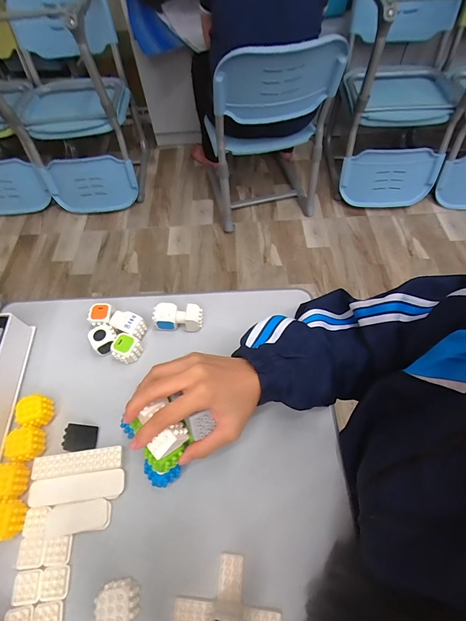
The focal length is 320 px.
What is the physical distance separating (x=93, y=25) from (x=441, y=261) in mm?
1628

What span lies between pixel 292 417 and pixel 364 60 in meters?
1.45

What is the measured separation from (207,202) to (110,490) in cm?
135.5

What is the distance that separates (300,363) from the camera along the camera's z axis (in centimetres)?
36.1

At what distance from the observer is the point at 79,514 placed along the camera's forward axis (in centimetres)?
36.0

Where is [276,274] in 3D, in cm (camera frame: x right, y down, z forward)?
(17.7, -14.8, 131.5)

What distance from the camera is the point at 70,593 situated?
32.8 cm

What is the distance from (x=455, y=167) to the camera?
1.29 m

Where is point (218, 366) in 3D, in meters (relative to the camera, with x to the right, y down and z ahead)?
(-0.015, 0.059, 0.336)

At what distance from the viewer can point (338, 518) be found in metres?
0.35

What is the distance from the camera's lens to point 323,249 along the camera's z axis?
1344 millimetres

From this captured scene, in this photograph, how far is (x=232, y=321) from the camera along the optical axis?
0.49 metres

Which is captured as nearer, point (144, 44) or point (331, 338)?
point (331, 338)

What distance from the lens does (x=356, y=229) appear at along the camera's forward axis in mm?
1411

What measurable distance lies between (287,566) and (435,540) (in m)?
0.19

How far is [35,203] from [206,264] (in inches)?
34.17

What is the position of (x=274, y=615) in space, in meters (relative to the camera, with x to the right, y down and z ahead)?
(0.040, 0.296, 0.312)

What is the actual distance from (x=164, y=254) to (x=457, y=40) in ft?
4.48

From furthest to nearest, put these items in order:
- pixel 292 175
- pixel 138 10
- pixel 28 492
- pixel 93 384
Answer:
1. pixel 292 175
2. pixel 138 10
3. pixel 93 384
4. pixel 28 492

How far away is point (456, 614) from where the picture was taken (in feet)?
0.58

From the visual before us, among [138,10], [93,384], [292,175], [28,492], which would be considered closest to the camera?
[28,492]

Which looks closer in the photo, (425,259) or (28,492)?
(28,492)

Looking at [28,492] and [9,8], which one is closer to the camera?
[28,492]
